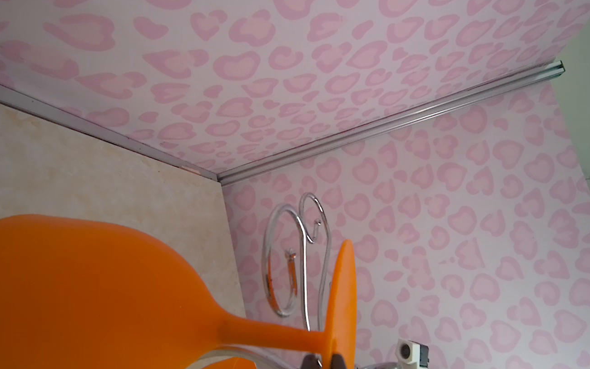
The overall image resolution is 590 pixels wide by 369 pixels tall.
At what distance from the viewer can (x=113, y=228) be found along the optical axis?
0.14m

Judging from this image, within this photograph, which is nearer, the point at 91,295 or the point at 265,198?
the point at 91,295

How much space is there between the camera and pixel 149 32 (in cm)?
40.1

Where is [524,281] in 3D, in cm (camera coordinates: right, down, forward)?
(58.5, 23.1, 71.7)

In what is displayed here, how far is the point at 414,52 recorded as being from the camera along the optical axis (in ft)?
1.92

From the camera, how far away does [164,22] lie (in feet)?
1.28

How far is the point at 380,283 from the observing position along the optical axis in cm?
80.2

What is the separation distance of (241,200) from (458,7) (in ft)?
2.26

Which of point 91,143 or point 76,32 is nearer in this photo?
point 76,32

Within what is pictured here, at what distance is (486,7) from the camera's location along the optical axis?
0.51 meters

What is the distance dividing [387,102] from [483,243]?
42.6cm

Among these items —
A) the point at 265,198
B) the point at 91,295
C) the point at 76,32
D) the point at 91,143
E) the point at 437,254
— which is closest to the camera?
the point at 91,295

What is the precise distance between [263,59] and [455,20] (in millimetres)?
344

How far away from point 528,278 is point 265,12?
32.35 inches

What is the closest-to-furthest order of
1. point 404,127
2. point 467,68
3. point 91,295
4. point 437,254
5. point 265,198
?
point 91,295 → point 467,68 → point 437,254 → point 404,127 → point 265,198

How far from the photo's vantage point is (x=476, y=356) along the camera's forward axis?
0.72 m

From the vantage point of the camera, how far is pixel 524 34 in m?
0.62

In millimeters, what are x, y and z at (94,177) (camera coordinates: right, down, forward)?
(-296, -8, 484)

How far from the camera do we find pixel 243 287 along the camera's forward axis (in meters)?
0.89

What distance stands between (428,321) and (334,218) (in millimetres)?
352

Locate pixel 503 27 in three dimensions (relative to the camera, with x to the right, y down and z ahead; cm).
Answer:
(41.3, -28.7, 57.8)

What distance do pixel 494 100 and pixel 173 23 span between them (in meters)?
0.79

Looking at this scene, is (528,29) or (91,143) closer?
(91,143)
